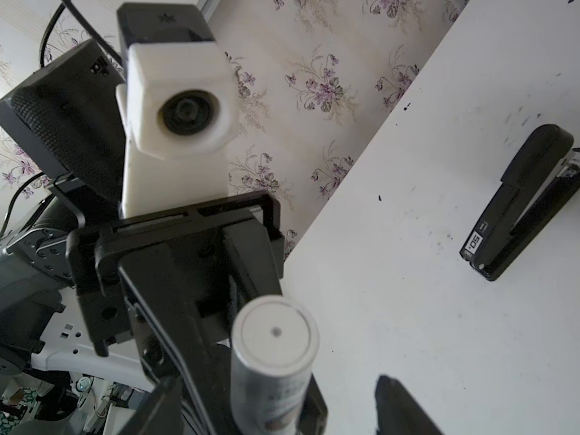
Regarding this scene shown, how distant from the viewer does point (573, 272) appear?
0.320 m

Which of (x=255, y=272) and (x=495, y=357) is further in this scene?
(x=495, y=357)

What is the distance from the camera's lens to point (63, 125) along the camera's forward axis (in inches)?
6.75

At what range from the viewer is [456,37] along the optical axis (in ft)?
2.038

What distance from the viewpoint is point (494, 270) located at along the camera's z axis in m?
0.364

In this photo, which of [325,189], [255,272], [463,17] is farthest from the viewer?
[325,189]

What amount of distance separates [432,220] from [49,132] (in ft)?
1.449

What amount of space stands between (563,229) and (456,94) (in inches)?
11.25

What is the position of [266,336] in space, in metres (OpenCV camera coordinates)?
(-0.006, 0.029, 0.091)

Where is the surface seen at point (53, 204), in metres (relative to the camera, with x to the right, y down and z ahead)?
(-0.183, -0.009, 0.251)

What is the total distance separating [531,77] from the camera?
0.453 m

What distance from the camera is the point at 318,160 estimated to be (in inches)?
29.80

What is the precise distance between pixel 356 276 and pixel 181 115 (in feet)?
1.511

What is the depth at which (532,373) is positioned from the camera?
12.14 inches

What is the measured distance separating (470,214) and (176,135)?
1.340ft

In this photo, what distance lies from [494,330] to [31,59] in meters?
0.742

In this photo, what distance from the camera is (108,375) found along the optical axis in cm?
38.8

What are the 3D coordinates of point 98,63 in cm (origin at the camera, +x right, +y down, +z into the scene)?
(-10.2, -7.6, 17.0)

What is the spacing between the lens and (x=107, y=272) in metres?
0.136

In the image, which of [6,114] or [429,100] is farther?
[429,100]

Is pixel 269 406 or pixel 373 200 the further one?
pixel 373 200

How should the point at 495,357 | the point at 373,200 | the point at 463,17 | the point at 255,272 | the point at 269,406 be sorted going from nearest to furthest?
the point at 269,406
the point at 255,272
the point at 495,357
the point at 373,200
the point at 463,17

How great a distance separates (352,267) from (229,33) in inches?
18.07
